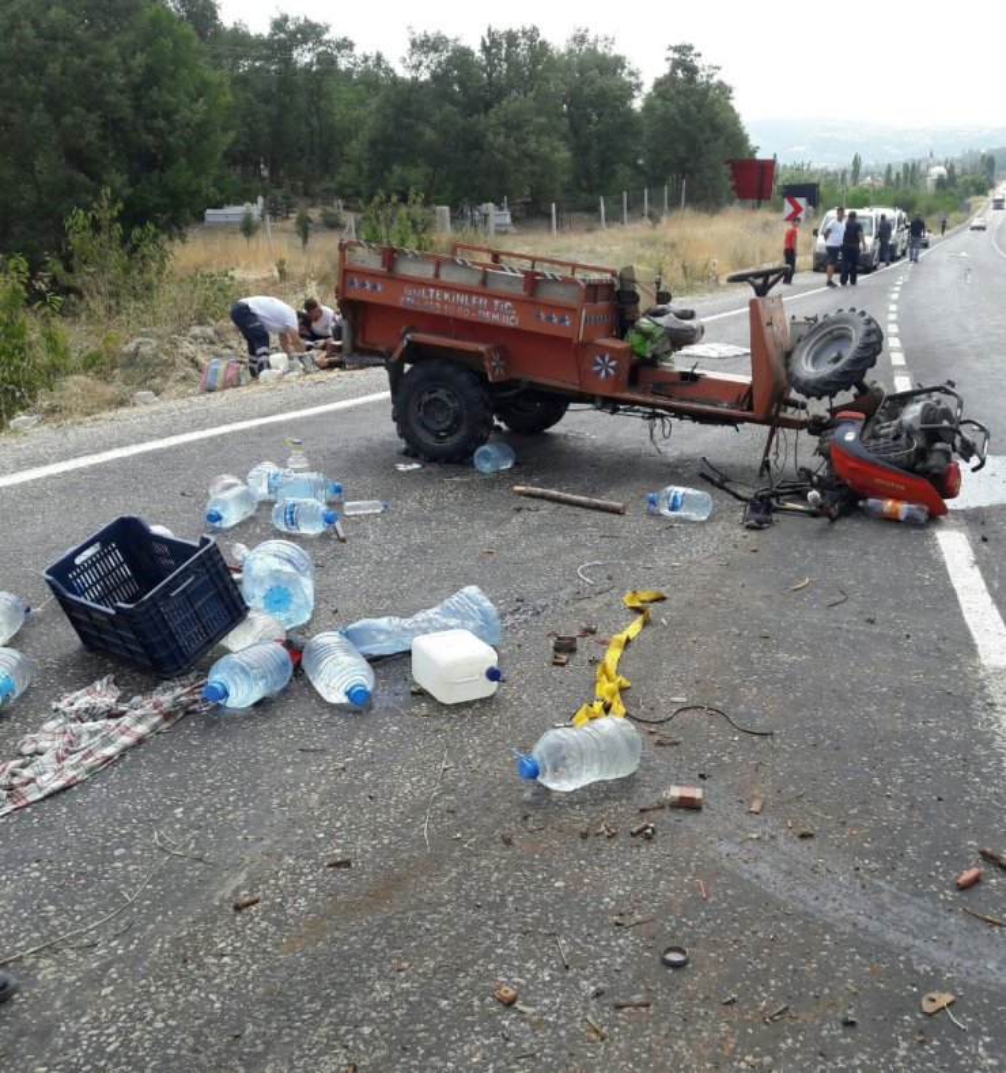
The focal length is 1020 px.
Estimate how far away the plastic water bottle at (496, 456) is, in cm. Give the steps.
Edge pixels: (472, 458), (515, 458)
Real size ≈ 34.1 cm
Apparent size = 515 - 472 = 43 px
Distance from the camera = focal length × real size / apparent size = 1020 × 34.1 / 43 = 808.9 cm
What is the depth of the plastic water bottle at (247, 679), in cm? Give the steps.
Edge pixels: (201, 696), (294, 664)
Real size ≈ 42.1 cm
Apparent size = √((294 - 201)² + (696 - 664)²) = 98 px
Distance from the camera = focal length × real size / apparent size = 1020 × 42.1 / 98 = 438.2 cm
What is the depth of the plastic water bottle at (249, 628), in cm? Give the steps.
Edge pixels: (220, 643), (283, 626)
Real size ≈ 30.7 cm
Apparent size = √((283 - 220)² + (643 - 626)²) = 65 px
Distance from the camera = focal length × real size / apparent size = 1020 × 30.7 / 65 = 481.8 cm
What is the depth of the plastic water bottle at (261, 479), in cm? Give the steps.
Edge pixels: (264, 461), (264, 501)
Real size ≈ 28.7 cm
Apparent size = 501 - 461 = 40 px
Distance from the camera = focal length × real size / apparent size = 1020 × 28.7 / 40 = 731.9 cm
